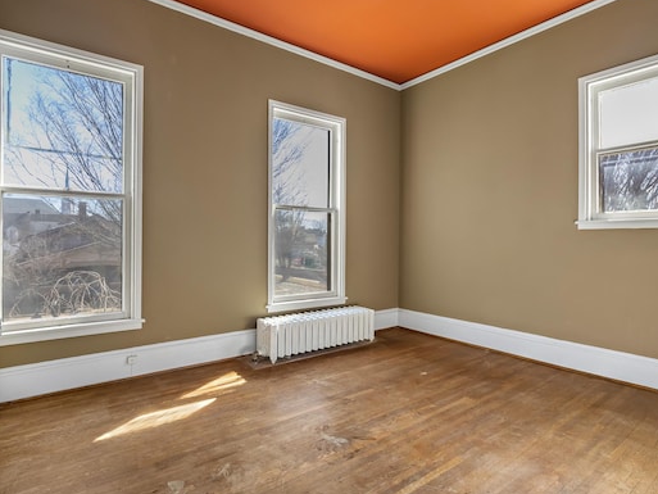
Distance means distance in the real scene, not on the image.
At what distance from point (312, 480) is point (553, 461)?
4.30 feet

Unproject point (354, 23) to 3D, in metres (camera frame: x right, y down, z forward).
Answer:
(0.24, -2.14, 3.61)

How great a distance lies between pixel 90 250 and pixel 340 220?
2565 mm

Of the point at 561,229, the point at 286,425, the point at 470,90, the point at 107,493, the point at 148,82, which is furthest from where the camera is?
the point at 470,90

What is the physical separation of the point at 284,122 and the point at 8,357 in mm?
3099

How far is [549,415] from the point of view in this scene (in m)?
2.68

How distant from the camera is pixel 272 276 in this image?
12.6 feet

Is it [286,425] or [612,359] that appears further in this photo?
[612,359]

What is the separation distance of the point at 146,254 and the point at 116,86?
1406mm

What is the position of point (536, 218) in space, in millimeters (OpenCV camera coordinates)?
(2012, -278, 3812)

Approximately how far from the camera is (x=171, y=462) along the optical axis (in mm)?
1970

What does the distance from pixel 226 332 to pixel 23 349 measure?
1546 mm

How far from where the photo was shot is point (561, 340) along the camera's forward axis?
3645 millimetres

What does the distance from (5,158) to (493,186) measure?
14.3 feet

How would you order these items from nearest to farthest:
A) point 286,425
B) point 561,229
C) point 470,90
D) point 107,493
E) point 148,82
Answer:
point 107,493
point 286,425
point 148,82
point 561,229
point 470,90

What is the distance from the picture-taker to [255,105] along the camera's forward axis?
3690mm

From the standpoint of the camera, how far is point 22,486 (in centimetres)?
173

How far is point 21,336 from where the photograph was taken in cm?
255

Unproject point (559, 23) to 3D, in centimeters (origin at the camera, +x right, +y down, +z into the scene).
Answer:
(213, -207, 361)

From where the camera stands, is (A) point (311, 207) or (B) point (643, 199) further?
(A) point (311, 207)

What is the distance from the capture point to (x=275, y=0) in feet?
10.6

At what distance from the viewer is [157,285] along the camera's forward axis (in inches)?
124

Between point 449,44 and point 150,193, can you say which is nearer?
point 150,193
